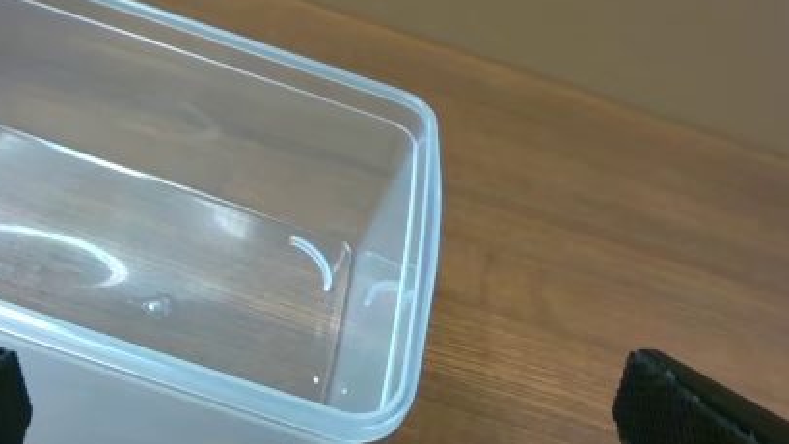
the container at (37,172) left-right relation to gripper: Left
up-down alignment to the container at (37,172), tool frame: 0.08 m down
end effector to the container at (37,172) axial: 0.23 m
